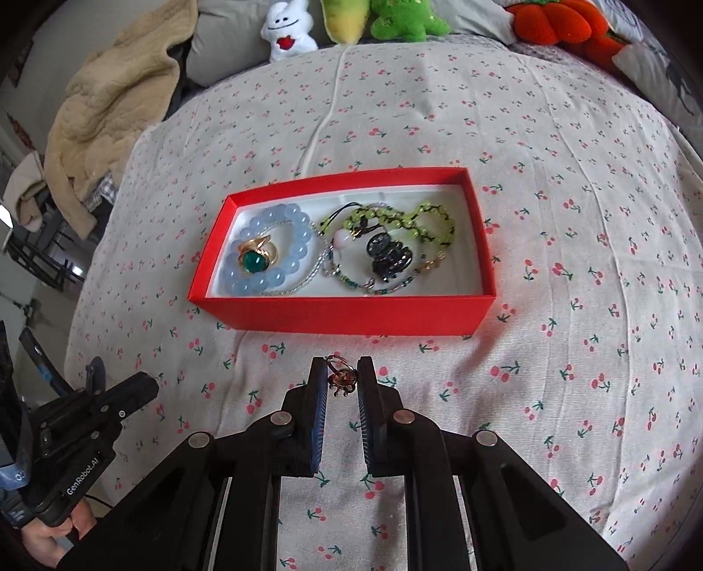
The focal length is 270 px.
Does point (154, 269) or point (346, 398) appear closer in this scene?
point (346, 398)

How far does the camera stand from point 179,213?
0.292 metres

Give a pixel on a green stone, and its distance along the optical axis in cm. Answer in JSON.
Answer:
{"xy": [256, 259], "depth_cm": 16.8}

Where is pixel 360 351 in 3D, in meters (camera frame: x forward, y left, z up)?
(0.168, -0.011, -0.034)

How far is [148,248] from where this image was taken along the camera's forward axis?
283 mm

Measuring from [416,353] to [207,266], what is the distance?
0.498ft

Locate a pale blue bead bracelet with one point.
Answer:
(281,281)

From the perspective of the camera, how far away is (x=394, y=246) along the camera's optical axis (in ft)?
0.462

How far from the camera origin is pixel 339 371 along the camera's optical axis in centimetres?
12.3

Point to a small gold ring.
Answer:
(343,380)

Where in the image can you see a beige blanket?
[101,114]

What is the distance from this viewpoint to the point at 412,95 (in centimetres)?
25.9

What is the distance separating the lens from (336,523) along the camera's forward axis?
0.122 metres

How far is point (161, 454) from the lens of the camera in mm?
165

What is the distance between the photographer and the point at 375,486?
0.430 feet

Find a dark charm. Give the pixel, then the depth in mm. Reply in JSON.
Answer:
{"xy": [389, 257], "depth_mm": 140}

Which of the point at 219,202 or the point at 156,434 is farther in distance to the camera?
the point at 219,202

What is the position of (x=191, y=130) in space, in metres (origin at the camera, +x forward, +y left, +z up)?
(0.393, 0.298, 0.326)

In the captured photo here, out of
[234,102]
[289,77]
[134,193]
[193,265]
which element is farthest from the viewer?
[134,193]

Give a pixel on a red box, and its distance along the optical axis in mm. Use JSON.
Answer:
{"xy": [351, 314], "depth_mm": 143}

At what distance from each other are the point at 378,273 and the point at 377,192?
0.063 m

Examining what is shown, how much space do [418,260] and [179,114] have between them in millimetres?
620

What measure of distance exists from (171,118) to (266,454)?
70.6 cm
